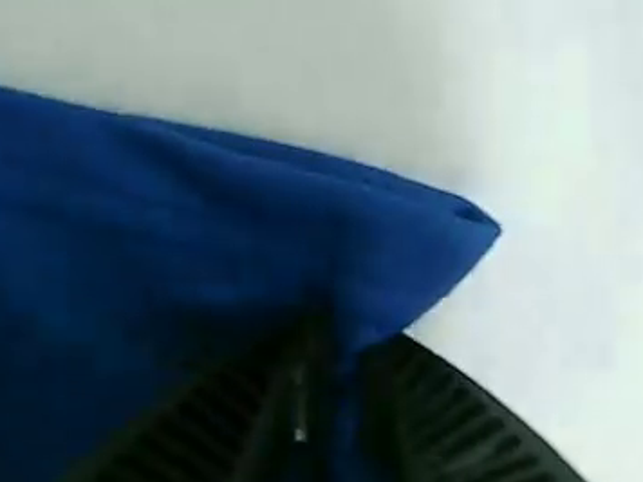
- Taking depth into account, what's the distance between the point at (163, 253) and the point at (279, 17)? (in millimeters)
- About 40mm, straight-line.
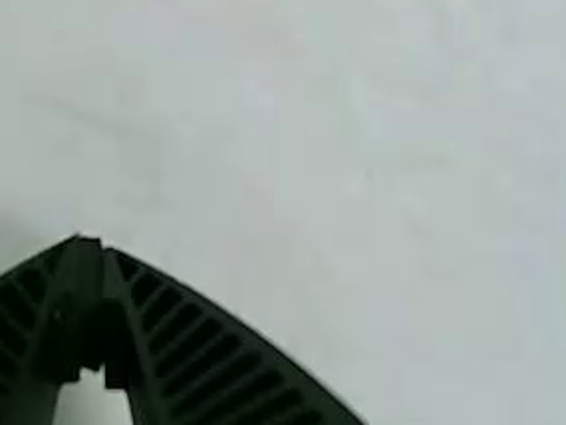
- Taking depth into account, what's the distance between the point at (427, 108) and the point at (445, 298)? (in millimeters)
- About 31mm, straight-line.
